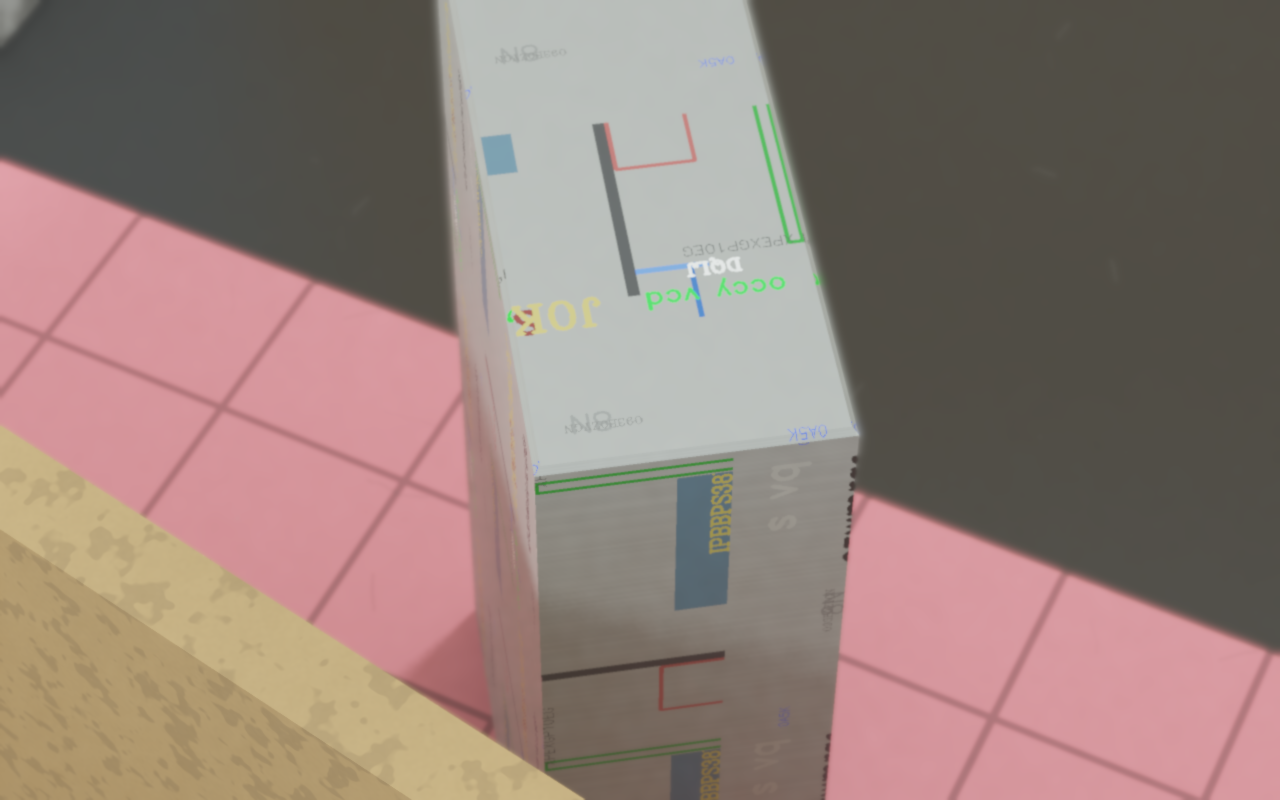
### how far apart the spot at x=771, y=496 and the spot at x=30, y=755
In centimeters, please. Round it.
Estimated: 10 centimeters.

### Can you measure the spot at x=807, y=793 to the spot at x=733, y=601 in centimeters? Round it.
Straight line: 5 centimeters.

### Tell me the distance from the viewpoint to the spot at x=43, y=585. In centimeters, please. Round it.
36 centimeters, roughly.

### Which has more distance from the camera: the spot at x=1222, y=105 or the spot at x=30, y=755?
It's the spot at x=1222, y=105.

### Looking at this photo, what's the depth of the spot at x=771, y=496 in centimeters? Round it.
38 centimeters or so.

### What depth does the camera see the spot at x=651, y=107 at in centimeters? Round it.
It's 40 centimeters away.

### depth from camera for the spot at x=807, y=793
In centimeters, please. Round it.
The depth is 43 centimeters.

